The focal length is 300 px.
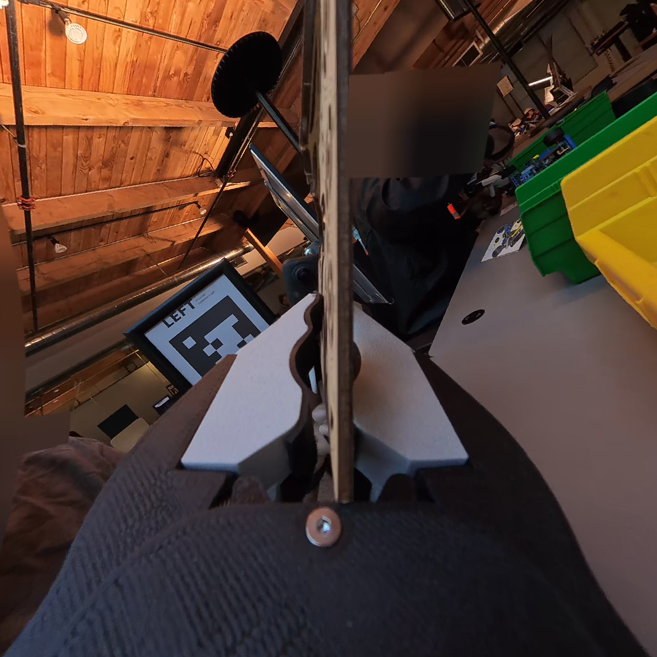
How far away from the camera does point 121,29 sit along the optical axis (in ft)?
7.441

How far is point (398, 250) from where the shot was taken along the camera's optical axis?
30.49 inches

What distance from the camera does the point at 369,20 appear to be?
3.670 metres

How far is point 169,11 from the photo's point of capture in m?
2.378

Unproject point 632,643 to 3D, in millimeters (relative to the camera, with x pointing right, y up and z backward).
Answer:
(43, -44, -42)

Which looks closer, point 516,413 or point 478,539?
point 478,539

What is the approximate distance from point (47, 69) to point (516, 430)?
140.69 inches

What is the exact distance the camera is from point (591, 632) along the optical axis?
4.3 cm

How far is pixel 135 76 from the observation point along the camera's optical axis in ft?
8.679

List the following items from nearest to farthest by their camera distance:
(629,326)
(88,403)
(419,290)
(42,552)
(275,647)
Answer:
(275,647), (629,326), (42,552), (419,290), (88,403)

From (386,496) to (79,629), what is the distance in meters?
0.049

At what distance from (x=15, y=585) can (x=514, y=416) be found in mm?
430

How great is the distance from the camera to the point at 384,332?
0.105 metres

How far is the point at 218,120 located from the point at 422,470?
4387mm

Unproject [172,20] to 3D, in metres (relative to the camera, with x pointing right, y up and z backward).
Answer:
(-1.313, 2.618, -2.454)

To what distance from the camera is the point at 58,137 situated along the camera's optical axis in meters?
2.648

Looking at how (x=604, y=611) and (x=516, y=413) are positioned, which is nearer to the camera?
(x=604, y=611)

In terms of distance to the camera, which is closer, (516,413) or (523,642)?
(523,642)

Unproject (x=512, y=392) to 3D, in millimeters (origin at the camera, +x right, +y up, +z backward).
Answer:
(151, -52, -243)

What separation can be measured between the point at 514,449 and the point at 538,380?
0.208 meters

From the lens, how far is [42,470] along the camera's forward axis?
327mm

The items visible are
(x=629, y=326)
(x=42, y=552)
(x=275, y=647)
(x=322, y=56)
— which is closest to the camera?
(x=275, y=647)

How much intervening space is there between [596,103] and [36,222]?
13.979 ft
